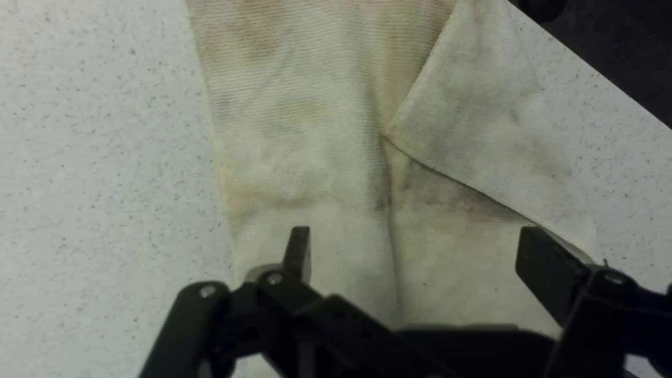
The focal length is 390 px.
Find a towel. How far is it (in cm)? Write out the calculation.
Pixel: (386, 143)
Opposite edges: (217, 168), (568, 168)
Apparent span = 568 - 217 = 351 px
Physical span ≈ 22.6 cm
Distance from the camera = focal length × physical span / apparent span = 390 × 22.6 / 351 = 25.1 cm
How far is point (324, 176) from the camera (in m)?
0.25
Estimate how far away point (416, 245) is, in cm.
26.3
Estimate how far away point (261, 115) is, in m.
0.24
